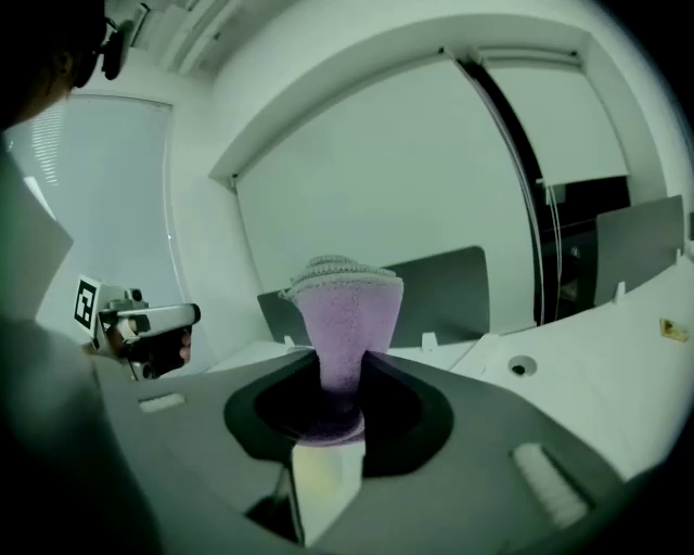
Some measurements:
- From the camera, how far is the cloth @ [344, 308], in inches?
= 3.4
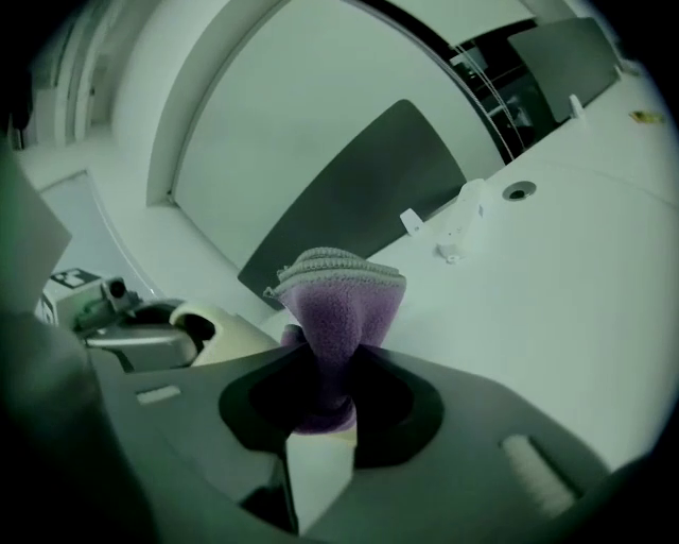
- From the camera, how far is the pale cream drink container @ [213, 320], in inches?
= 3.5
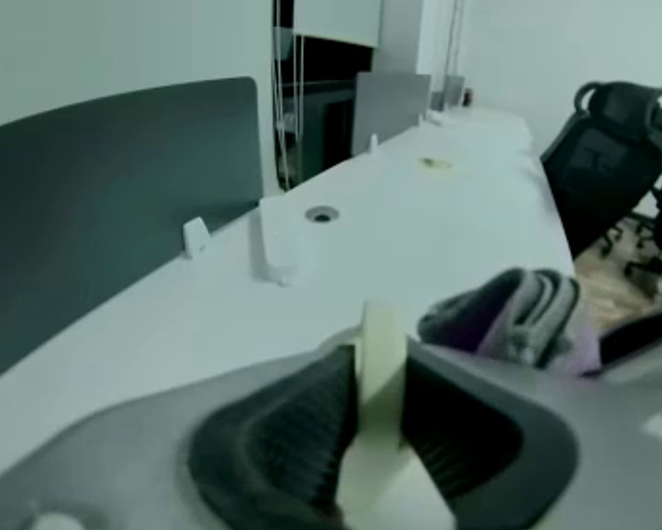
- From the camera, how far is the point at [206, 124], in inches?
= 14.6
